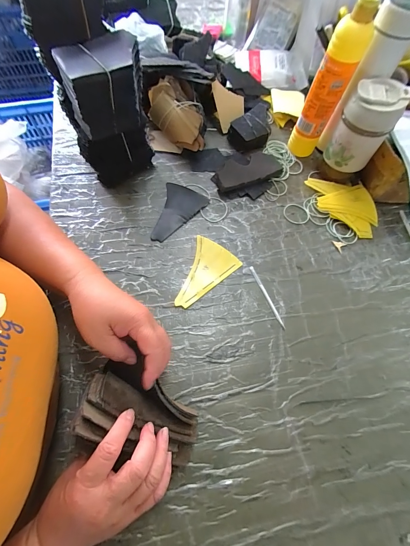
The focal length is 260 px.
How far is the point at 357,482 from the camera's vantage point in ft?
1.041

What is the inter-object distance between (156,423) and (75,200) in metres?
0.374

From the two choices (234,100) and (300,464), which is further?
(234,100)

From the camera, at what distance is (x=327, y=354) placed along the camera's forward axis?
38.1 centimetres

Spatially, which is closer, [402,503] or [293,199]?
[402,503]

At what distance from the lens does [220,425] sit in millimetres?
333

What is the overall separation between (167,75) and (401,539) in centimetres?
73.2

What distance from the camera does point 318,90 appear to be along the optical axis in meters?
0.426

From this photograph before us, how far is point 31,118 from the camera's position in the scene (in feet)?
2.699

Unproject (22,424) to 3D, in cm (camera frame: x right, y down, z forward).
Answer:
(-14.8, 12.3, 21.4)

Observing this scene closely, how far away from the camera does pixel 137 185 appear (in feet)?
1.583

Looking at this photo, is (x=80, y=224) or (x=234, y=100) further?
(x=234, y=100)

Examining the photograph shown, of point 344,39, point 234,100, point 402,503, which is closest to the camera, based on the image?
point 402,503

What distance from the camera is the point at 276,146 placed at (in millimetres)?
542

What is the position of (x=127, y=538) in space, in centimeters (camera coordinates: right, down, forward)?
(-8.2, 28.3, 28.1)

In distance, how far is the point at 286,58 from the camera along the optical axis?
59.9 centimetres

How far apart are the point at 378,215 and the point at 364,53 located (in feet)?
0.838

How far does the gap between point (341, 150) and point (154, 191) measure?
1.087 feet

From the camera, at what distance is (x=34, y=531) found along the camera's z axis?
24.3 cm

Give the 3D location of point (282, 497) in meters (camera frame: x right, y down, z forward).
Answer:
(0.090, 0.260, 0.306)

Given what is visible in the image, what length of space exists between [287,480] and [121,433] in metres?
0.209

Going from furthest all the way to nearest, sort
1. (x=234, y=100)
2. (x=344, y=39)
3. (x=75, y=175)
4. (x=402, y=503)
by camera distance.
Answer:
(x=234, y=100)
(x=75, y=175)
(x=344, y=39)
(x=402, y=503)

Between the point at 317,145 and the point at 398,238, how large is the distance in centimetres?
23.6
